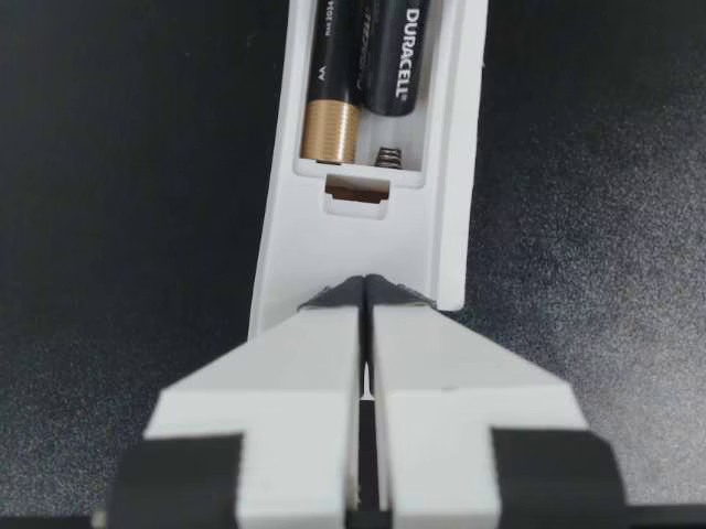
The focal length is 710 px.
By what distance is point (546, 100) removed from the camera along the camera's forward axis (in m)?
0.208

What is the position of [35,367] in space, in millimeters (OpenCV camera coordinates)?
(-95, 30, 198)

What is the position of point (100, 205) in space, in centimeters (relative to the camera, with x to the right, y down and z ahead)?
(-7.8, -1.6, 20.1)

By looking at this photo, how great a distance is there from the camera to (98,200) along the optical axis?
0.659 feet

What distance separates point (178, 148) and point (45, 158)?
38 mm

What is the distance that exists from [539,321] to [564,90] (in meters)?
0.069

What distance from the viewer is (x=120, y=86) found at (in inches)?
8.00

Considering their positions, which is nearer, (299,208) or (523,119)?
(299,208)

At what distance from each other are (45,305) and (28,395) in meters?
0.025

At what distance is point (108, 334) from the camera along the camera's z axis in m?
0.199

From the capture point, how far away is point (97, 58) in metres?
0.204

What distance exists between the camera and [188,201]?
0.661 feet

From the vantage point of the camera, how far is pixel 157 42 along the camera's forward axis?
0.670 feet

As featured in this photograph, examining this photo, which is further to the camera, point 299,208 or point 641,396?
point 641,396

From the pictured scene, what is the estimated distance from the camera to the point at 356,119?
18.5 cm

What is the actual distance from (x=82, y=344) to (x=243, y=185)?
64mm

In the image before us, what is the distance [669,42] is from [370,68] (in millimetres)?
96

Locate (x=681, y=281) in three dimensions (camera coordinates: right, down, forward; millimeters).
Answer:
(89, 6, 206)

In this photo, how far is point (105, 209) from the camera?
201 mm

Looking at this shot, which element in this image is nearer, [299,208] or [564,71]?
[299,208]

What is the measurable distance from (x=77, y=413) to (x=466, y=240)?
11.9cm
